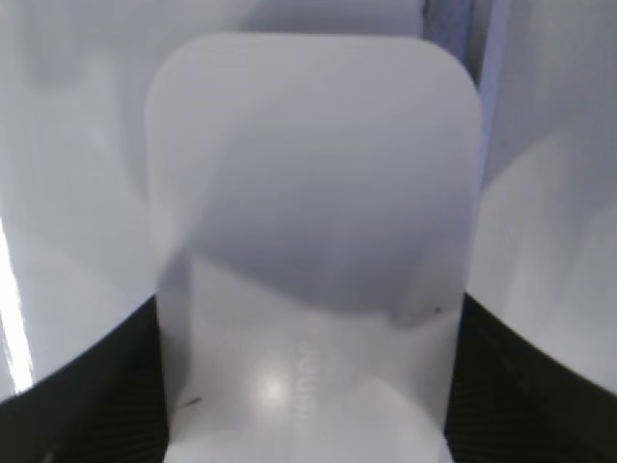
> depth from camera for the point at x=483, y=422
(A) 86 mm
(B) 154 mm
(A) 86 mm
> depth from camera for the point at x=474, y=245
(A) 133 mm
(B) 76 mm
(A) 133 mm
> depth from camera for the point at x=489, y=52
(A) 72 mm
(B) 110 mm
(B) 110 mm
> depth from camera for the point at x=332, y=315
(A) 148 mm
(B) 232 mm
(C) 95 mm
(C) 95 mm
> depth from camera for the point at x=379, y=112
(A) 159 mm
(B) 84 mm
(B) 84 mm
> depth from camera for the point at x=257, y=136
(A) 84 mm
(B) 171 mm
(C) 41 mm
(A) 84 mm
